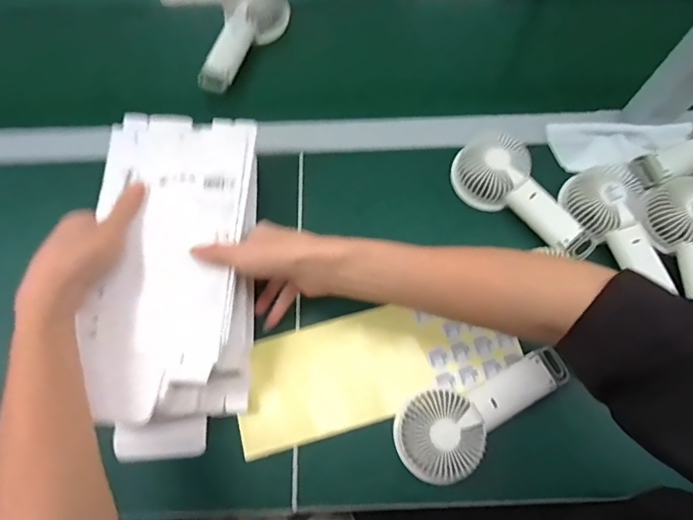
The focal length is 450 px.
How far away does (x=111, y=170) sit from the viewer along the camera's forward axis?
476 millimetres

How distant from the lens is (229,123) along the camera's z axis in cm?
50.5

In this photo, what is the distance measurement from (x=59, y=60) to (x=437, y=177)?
2.264ft

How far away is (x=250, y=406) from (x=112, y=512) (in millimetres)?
153

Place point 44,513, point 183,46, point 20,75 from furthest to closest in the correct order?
1. point 183,46
2. point 20,75
3. point 44,513

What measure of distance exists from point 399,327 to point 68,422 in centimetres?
30.4

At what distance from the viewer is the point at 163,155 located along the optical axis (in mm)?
481

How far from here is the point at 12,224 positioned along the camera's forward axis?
61.9 cm

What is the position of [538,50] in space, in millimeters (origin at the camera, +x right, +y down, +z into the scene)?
(400, -435, 905)

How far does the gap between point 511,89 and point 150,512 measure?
1.00 meters

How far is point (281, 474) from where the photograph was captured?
1.505 ft

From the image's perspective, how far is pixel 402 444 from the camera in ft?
1.47

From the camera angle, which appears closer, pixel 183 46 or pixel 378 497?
pixel 378 497

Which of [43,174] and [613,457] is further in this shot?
[43,174]

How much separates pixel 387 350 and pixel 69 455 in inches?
11.39

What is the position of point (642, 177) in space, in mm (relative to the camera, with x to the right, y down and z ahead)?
(346, -97, 507)

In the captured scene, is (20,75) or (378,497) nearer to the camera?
(378,497)

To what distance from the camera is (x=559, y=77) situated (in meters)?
0.91

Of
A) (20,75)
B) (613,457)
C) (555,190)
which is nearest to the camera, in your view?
(613,457)

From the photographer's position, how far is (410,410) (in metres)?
0.44

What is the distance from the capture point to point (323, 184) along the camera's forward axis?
55.3cm

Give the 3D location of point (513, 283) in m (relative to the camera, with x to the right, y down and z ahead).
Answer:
(0.127, 0.018, 0.337)

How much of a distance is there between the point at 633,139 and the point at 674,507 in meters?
0.41
